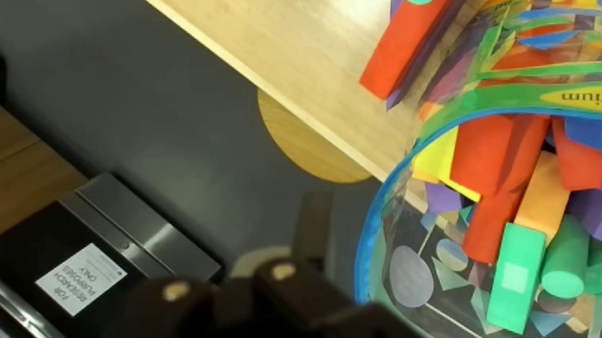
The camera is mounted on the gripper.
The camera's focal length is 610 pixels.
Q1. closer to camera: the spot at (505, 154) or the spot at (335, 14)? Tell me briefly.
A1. It's the spot at (505, 154).

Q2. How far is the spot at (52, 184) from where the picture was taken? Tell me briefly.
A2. It's about 2.8 meters away.

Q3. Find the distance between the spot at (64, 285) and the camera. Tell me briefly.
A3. The spot at (64, 285) sits about 2.5 meters away.

